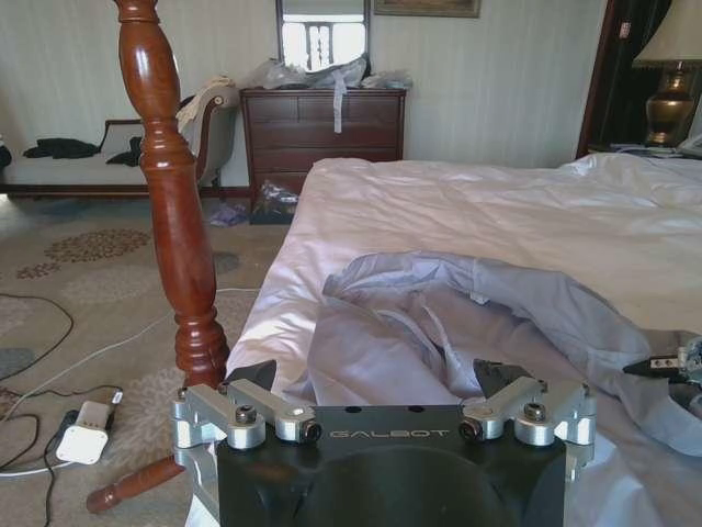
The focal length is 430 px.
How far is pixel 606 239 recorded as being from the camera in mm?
952

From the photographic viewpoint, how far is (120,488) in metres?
1.020

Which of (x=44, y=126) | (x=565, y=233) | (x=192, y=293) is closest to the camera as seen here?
(x=192, y=293)

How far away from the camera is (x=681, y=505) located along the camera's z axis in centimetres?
35.1

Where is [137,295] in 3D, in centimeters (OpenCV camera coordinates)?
(-103.4, 12.7, 206.6)

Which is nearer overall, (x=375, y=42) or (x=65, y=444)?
(x=65, y=444)

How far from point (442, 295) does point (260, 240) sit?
2.245 meters

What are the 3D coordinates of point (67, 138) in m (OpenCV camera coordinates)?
(-2.347, -1.073, 3.521)

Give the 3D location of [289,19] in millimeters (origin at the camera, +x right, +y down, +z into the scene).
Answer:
(-481, -1885, 3234)

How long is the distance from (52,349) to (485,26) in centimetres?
353.3

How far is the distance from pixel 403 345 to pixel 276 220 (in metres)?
2.766

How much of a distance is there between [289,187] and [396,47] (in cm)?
139.4

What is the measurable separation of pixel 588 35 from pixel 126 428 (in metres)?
4.029

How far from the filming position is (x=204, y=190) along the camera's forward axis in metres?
3.660

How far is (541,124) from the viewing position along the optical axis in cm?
364.9

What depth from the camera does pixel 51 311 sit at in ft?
6.272

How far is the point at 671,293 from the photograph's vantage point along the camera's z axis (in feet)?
2.428

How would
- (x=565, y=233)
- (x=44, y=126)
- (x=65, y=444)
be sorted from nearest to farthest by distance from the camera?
(x=565, y=233), (x=65, y=444), (x=44, y=126)

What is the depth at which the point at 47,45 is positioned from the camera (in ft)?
10.834

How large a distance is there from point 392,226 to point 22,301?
6.282 ft

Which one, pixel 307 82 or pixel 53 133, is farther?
pixel 53 133

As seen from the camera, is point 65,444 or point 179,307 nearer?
point 179,307

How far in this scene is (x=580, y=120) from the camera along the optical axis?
363.8 cm
